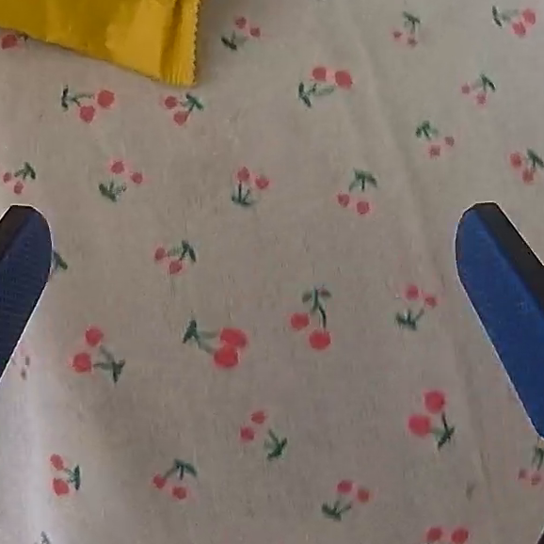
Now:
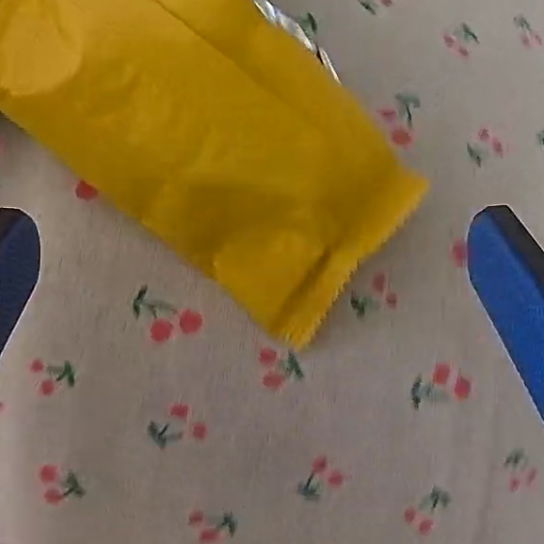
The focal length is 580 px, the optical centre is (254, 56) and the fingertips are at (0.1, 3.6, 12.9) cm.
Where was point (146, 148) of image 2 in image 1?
out of view
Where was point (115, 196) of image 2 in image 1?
[23, 27]
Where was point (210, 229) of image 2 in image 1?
[90, 16]
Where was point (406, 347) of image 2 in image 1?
[280, 61]
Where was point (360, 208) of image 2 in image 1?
out of view
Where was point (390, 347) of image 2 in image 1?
[265, 65]
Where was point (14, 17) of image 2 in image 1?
out of view
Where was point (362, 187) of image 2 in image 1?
out of view
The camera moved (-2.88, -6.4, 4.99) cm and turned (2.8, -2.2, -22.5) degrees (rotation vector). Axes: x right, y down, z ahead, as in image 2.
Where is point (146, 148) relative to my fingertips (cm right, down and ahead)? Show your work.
In image 1: out of view, so can't triangulate
Depth ≈ 12.8 cm
Right of the camera = (x - centre x) × depth / focal length = (146 - 254) × 12.8 / 580 = -2.4 cm
Down from the camera = (y - centre y) × depth / focal length = (148 - 56) × 12.8 / 580 = 2.0 cm
Offset = (right, down, depth) - fingertips = (-2.4, 2.0, 12.8) - (0.1, 3.6, 12.9) = (-2.5, -1.6, -0.1) cm
Is that point where the fingertips would close? maybe
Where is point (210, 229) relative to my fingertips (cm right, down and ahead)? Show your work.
In image 1: (90, 16)
Lens distortion: small
Corrected for the turn = (90, 16) rotated by (-2.8, 2.2, 22.5) degrees = (136, -11)
Disparity in y = -11 - 229 = -240 px
Pixels from centre = -11 - 56 = -67 px
Depth = (focal length × move down - pixels from centre × move ahead) / disparity = (580 × (-6.4) - (-67) × 4.99) / (-240) = (-3712 - (-334.33)) / (-240) = -3377.67 / (-240) = 14.1 cm
Right of the camera ≈ -1.1 cm
Down from the camera ≈ 4.4 cm
Offset = (right, down, depth) - fingertips = (-1.1, 4.4, 14.1) - (0.1, 3.6, 12.9) = (-1.2, 0.8, 1.2) cm
Is that point where the fingertips would close? maybe
